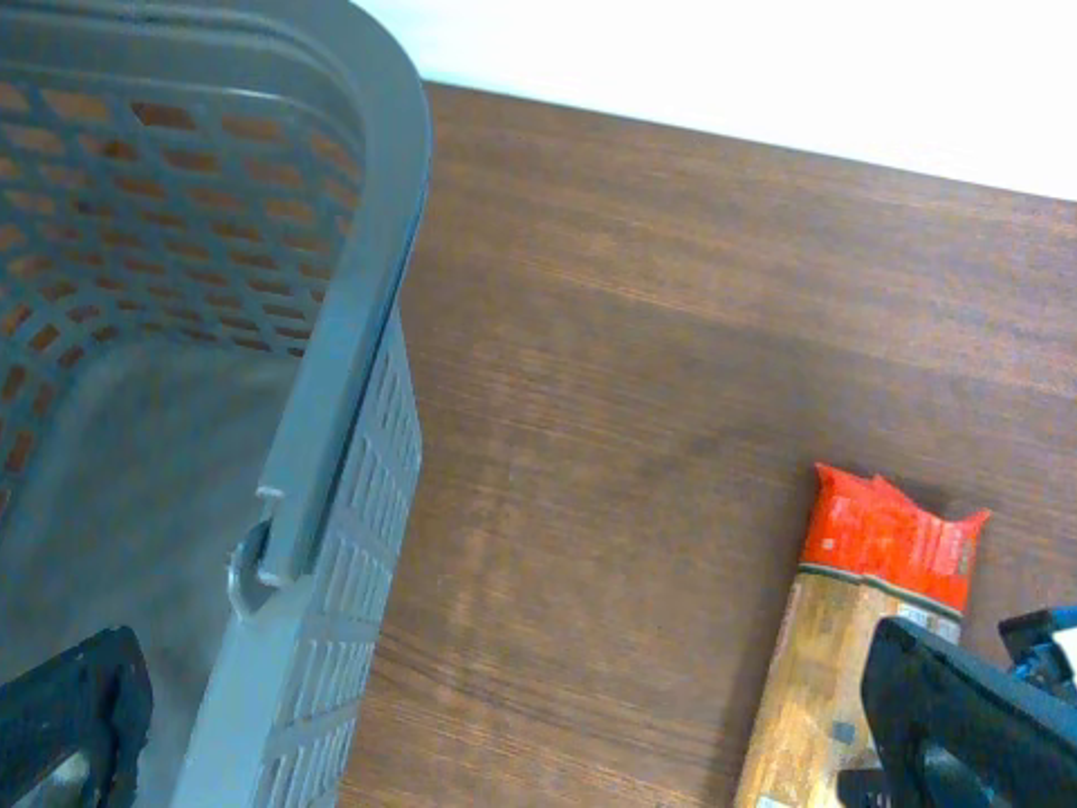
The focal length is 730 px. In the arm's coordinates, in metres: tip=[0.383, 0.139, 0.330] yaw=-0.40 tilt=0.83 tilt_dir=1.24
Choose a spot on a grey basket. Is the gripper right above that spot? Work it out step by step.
Grey basket: pixel (108, 180)
Where the gripper would land: (553, 685)
Error right in the picture ≈ -0.189 m
Error up in the picture ≈ 0.202 m
Picture right, in the arm's axes = (cos(yaw), sin(yaw)) = (cos(-0.40), sin(-0.40)) = (0.921, -0.389)
Picture up, in the arm's axes = (-sin(yaw), cos(yaw)) = (0.389, 0.921)
Move = error right × picture right + error up × picture up = -0.189 × (0.921, -0.389) + 0.202 × (0.389, 0.921) = (-0.095, 0.260) m
Goal = tip + move = (0.383, 0.139) + (-0.095, 0.260) = (0.288, 0.399) m
Distance to move = √((-0.095)² + 0.260²) = 0.277 m
Lined up (within 0.02 m)? 0.277 ≥ 0.02, so no
